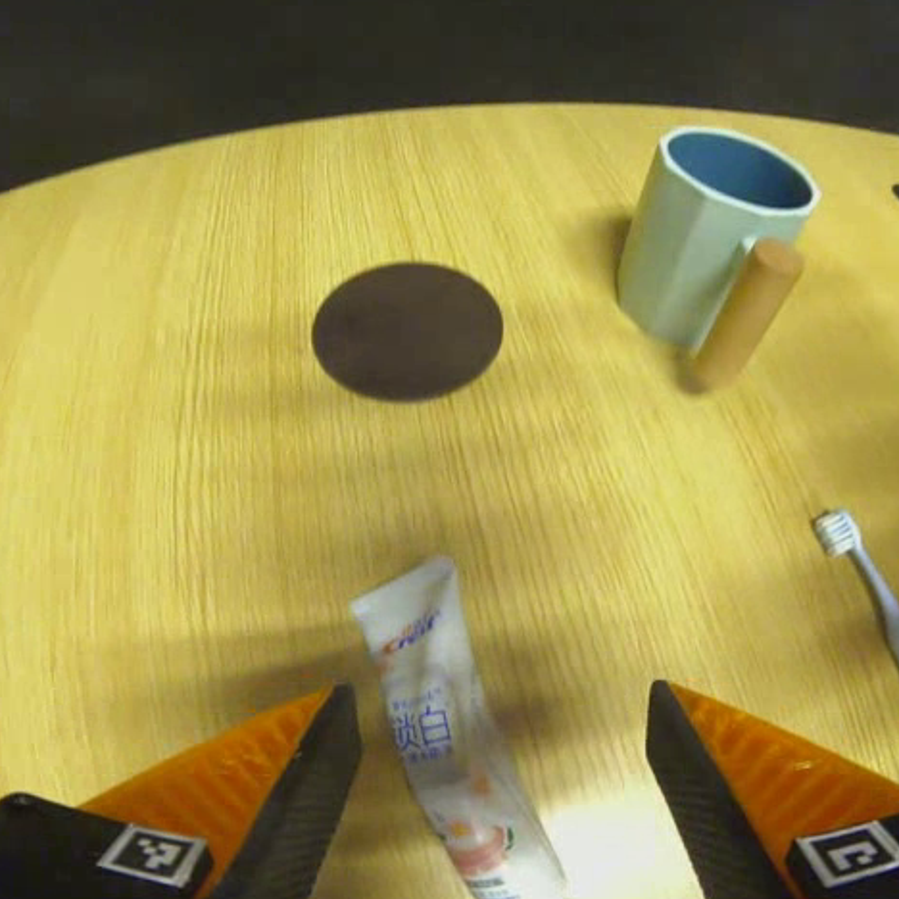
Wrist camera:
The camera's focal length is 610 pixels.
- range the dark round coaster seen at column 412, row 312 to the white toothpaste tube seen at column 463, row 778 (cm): 20.4
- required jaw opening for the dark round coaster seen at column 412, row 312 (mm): 81
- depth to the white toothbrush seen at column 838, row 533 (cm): 21.1
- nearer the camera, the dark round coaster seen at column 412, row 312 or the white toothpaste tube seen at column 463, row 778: white toothpaste tube
